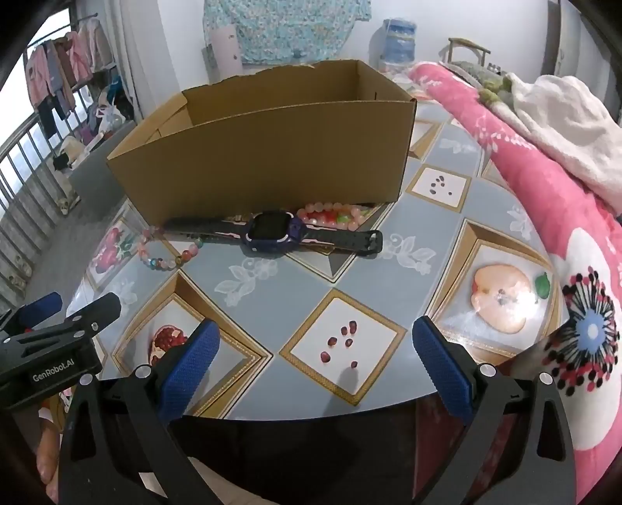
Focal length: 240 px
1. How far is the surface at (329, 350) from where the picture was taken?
14.6 cm.
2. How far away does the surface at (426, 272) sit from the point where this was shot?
16.8 cm.
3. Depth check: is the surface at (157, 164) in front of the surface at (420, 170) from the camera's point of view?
Yes.
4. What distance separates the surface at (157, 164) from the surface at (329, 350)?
19.7 cm.
